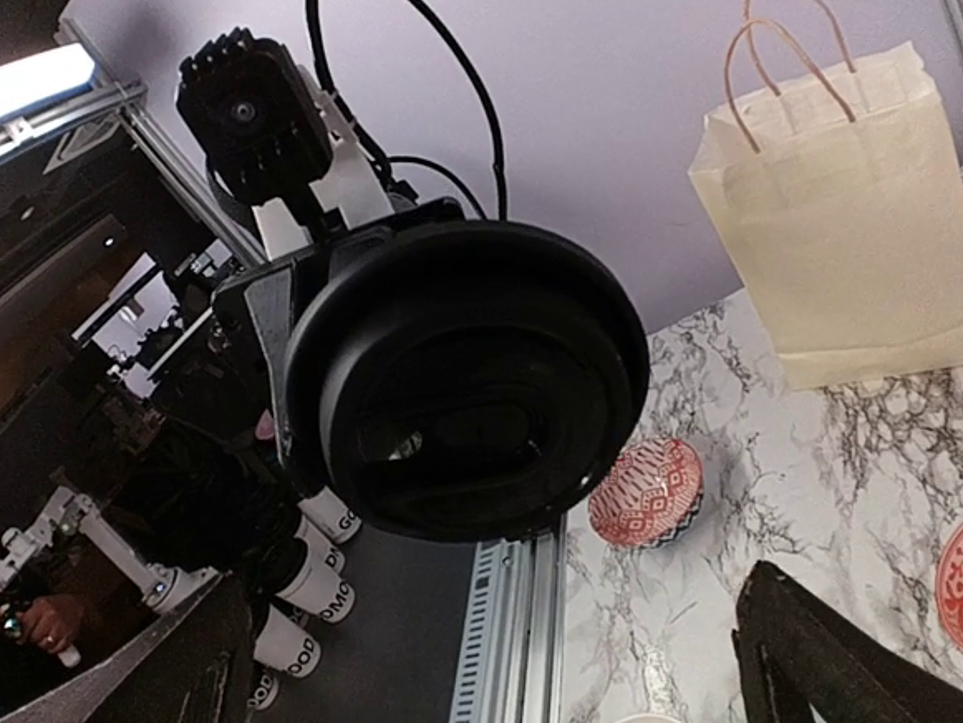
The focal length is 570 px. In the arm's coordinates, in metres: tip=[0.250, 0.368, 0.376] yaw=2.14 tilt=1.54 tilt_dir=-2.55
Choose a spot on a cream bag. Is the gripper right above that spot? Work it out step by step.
Cream bag: pixel (826, 174)
Spot straight below the gripper: below the image
Gap right in the image ≈ 0.208 m
Gap up in the image ≈ 0.306 m
Image right, in the arm's axes = (cos(yaw), sin(yaw)) = (cos(2.14), sin(2.14)) = (-0.539, 0.842)
Image up, in the arm's axes = (-sin(yaw), cos(yaw)) = (-0.842, -0.539)
Move = gap right × image right + gap up × image up = 0.208 × (-0.539, 0.842) + 0.306 × (-0.842, -0.539) = (-0.370, 0.010) m
New position = tip + move = (0.250, 0.368) + (-0.370, 0.010) = (-0.120, 0.378) m
Distance to move = √((-0.370)² + 0.010²) = 0.370 m
Lined up (within 0.02 m)? 0.370 ≥ 0.02, so no
